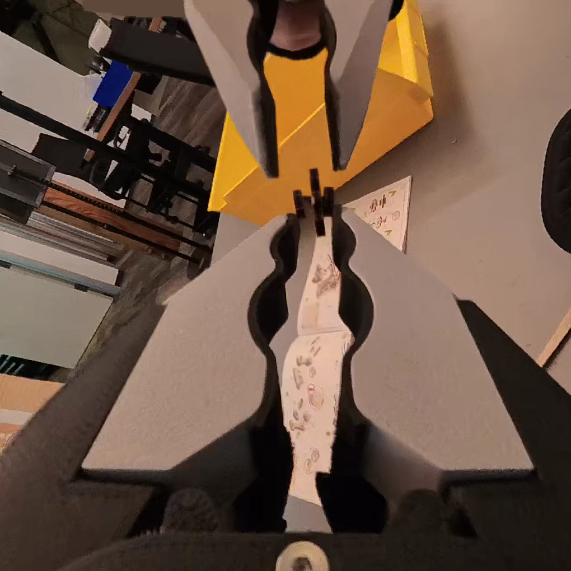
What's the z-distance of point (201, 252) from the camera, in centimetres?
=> 282.5cm
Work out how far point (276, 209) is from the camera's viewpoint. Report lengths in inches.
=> 22.6in
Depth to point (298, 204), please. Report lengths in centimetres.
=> 15.7cm
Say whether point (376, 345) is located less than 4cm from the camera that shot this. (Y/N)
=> N
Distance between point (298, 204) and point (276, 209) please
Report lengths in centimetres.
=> 42.3cm
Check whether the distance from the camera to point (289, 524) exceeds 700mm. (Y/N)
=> N
